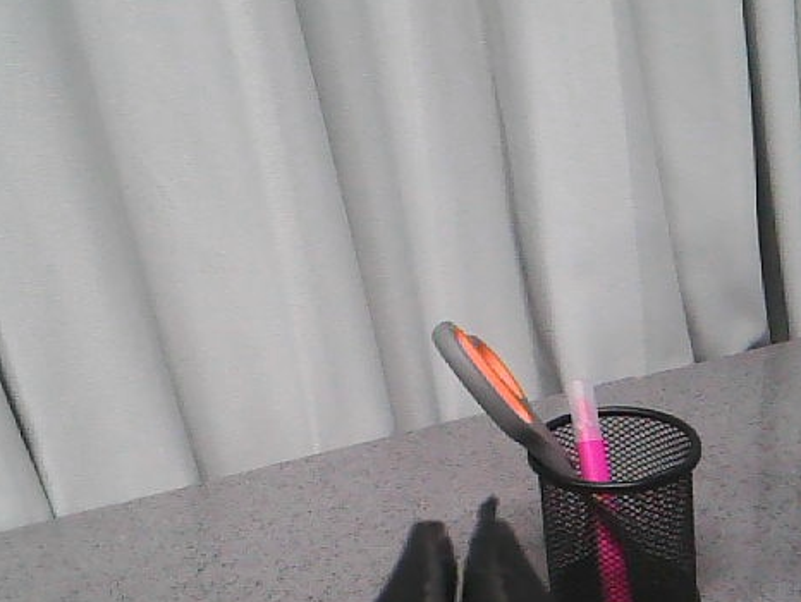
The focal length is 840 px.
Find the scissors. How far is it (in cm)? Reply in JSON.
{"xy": [483, 374], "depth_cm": 40.8}
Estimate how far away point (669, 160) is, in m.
0.752
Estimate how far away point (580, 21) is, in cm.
64.6
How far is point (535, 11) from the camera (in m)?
0.648
